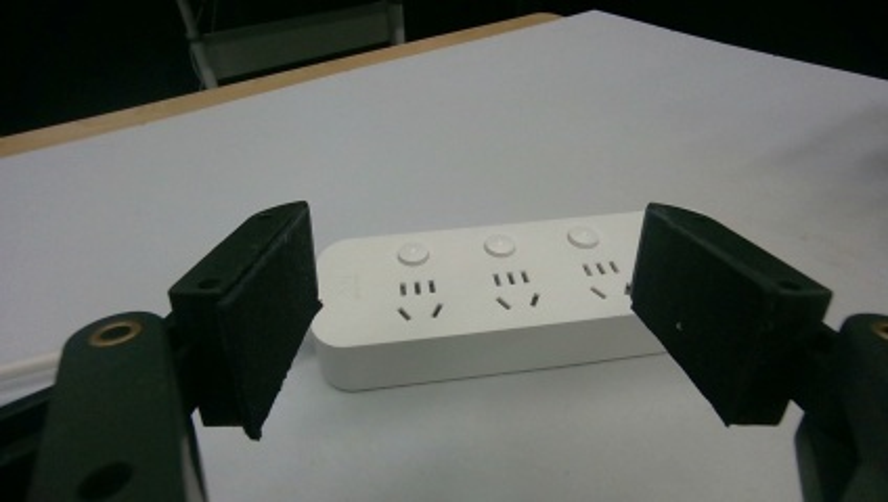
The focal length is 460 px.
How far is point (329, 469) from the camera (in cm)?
16.6
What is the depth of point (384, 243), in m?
0.22
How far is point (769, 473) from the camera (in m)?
0.16
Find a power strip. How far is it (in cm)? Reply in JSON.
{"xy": [484, 300], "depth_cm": 19.2}
